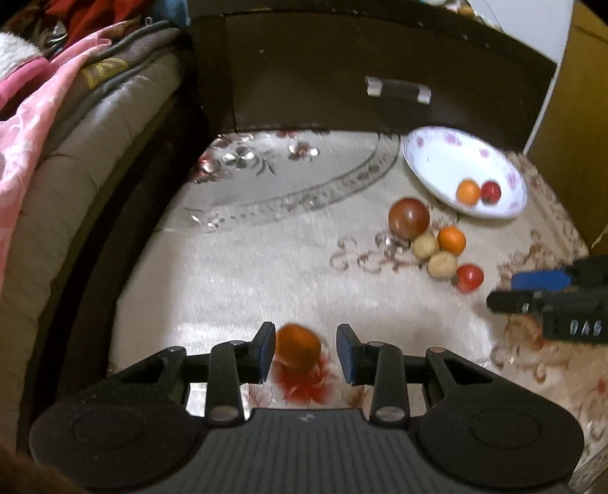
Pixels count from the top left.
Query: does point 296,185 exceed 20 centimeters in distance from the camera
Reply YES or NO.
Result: YES
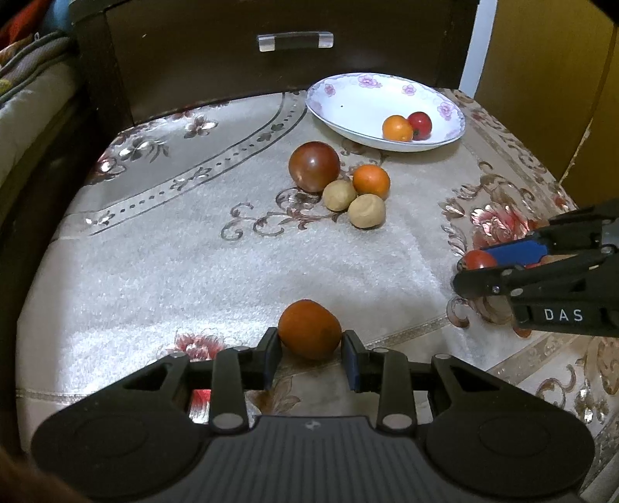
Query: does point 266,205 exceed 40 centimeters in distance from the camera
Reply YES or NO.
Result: NO
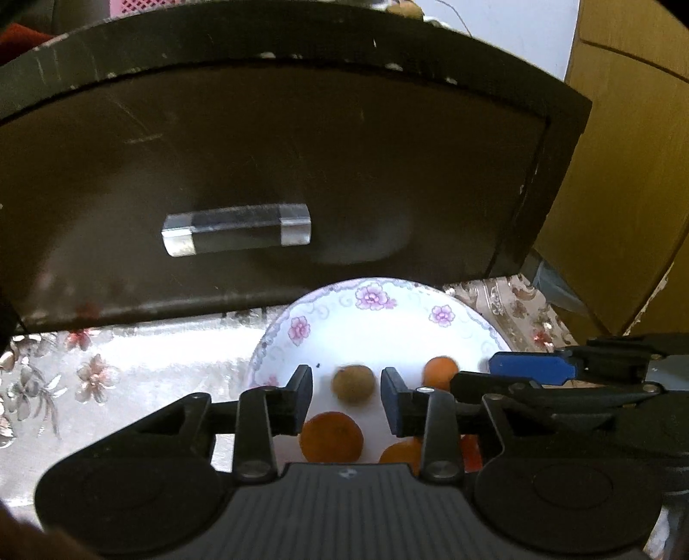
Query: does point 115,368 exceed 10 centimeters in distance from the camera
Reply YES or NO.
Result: YES
